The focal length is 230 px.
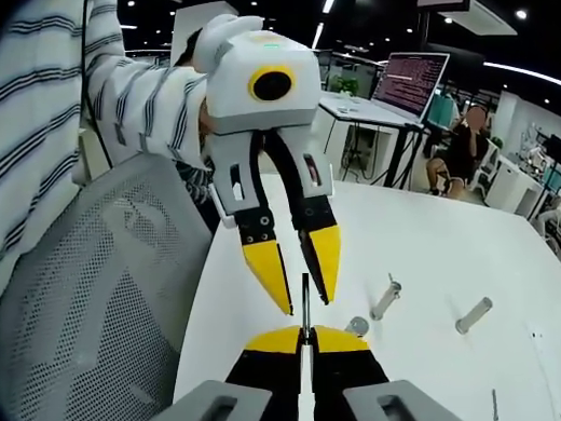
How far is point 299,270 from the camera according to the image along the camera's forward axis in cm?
31.1

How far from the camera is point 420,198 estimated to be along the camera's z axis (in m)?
0.54

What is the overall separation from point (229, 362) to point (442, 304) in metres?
0.31

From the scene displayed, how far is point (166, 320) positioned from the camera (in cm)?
23.7

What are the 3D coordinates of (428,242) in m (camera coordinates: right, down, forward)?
(0.293, 0.059, 0.382)

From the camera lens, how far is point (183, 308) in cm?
27.4

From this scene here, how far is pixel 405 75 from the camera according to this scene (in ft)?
1.88

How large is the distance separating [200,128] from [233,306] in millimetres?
201

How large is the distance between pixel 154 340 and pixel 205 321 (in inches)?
2.71

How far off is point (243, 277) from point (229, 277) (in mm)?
19

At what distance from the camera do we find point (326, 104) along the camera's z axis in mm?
634

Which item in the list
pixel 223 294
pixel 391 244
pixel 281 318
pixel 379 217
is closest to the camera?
pixel 281 318

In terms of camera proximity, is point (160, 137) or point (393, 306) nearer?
point (160, 137)

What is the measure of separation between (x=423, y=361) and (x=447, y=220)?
1.298 ft

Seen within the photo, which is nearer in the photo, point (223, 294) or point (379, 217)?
point (223, 294)

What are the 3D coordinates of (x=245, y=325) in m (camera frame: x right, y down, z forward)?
(-0.041, 0.129, 0.235)

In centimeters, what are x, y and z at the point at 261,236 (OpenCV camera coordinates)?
(-1.1, 1.5, 13.3)

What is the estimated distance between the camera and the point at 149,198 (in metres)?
0.25

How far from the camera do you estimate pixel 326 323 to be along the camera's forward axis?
0.794 feet

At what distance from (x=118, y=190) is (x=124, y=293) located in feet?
0.37

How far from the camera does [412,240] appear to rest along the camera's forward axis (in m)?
0.38

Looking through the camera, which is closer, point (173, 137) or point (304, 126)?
point (304, 126)

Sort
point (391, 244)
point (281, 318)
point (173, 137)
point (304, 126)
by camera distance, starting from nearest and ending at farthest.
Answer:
point (304, 126), point (173, 137), point (281, 318), point (391, 244)
